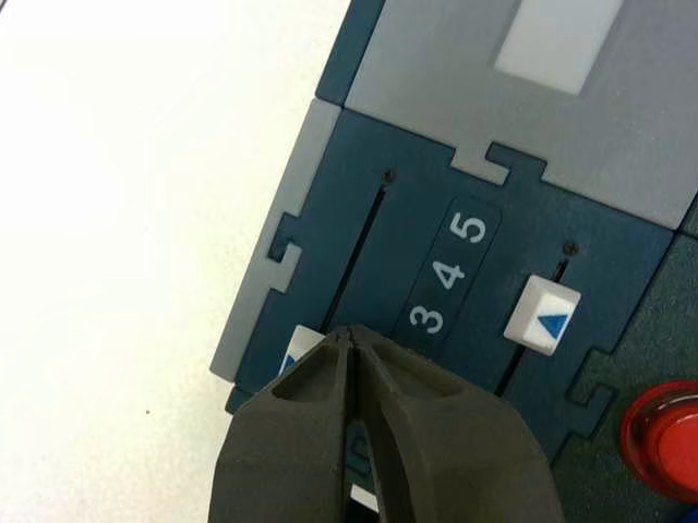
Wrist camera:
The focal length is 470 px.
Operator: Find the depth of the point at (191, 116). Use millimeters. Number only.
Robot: 255
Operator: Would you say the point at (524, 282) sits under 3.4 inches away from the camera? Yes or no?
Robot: No.
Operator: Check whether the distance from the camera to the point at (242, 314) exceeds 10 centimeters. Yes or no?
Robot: Yes.
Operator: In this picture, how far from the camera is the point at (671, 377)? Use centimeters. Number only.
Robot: 13.3
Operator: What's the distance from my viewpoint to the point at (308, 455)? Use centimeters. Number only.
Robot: 7.2
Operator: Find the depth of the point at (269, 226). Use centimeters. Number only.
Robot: 15.6
